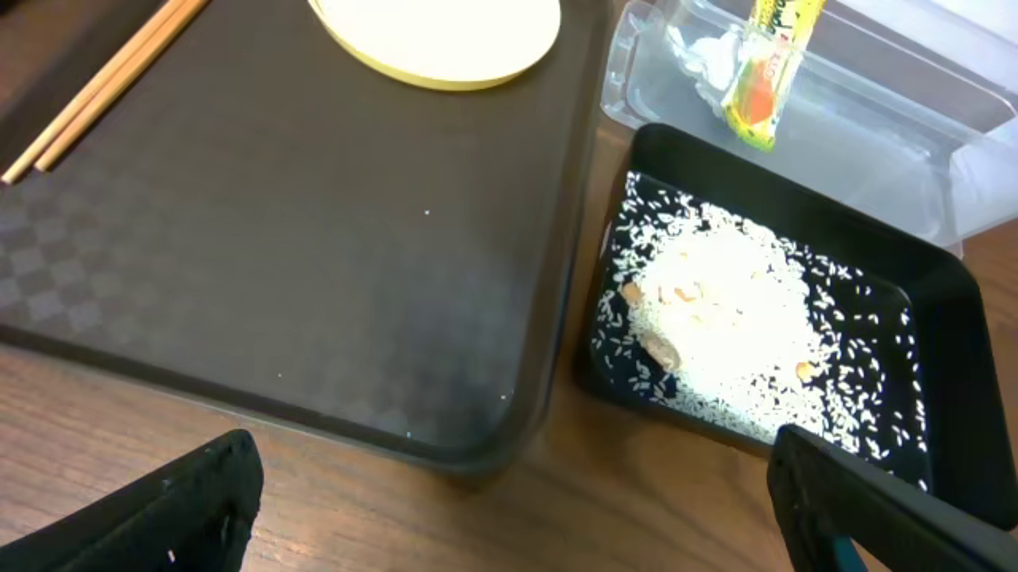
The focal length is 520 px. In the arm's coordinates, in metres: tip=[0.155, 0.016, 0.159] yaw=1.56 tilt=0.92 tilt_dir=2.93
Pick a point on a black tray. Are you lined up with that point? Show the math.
Black tray: at (939, 286)
Spot straight below the gripper: (410, 512)
Gap right in the picture ≈ 0.358 m
Gap up in the picture ≈ 0.154 m
Picture right, in the arm's axes = (cos(yaw), sin(yaw)) = (cos(1.56), sin(1.56)) = (0.011, 1.000)
Picture up, in the arm's axes = (-sin(yaw), cos(yaw)) = (-1.000, 0.011)
Move = gap right × picture right + gap up × picture up = 0.358 × (0.011, 1.000) + 0.154 × (-1.000, 0.011) = (-0.150, 0.360) m
New position = tip + move = (0.155, 0.016) + (-0.150, 0.360) = (0.005, 0.376) m
Length of the move = √((-0.150)² + 0.360²) = 0.390 m
Lined up (within 0.02 m)? 0.390 ≥ 0.02, so no
